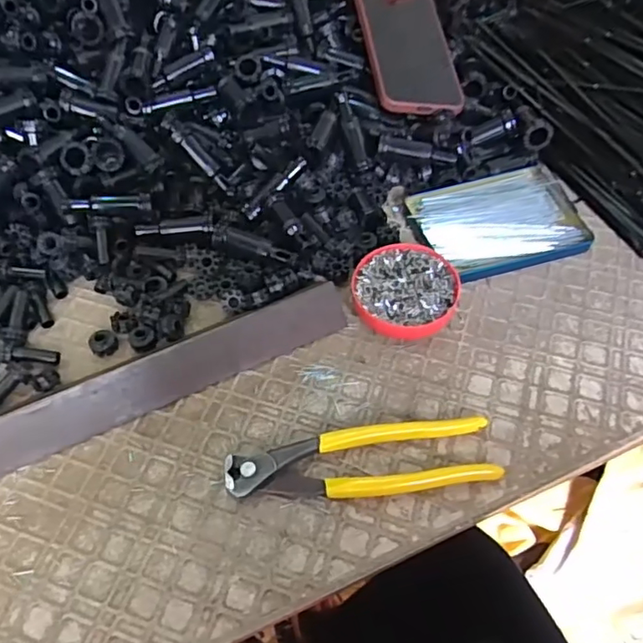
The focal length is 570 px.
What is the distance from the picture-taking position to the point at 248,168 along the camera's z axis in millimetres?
525

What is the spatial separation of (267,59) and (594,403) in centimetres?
40.6

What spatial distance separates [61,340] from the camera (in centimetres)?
42.4

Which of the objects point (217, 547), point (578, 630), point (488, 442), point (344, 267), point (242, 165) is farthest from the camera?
point (578, 630)

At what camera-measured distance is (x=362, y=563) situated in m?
0.32

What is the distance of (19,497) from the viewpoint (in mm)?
349

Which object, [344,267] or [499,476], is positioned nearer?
[499,476]

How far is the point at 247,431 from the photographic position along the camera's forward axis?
0.38 metres

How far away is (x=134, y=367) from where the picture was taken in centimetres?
37.9

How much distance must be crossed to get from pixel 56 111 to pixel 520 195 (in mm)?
392

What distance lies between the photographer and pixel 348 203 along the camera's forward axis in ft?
1.64

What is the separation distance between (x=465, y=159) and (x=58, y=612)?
45.5cm

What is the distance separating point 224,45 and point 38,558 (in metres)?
0.49

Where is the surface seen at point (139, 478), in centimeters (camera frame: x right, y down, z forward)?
(-11.6, 10.0, 35.6)

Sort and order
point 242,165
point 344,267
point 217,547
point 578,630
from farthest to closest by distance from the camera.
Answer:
1. point 578,630
2. point 242,165
3. point 344,267
4. point 217,547

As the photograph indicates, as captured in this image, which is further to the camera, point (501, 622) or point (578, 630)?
point (578, 630)

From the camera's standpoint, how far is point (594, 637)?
91.8 cm

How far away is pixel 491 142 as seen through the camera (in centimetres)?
54.6

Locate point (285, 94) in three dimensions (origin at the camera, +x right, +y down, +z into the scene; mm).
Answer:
(-33, -206, 542)

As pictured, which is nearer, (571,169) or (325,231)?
(325,231)

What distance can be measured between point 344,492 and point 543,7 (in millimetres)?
543

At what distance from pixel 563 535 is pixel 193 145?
81.7cm

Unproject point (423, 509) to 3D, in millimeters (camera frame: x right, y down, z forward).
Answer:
(61, 114, 341)
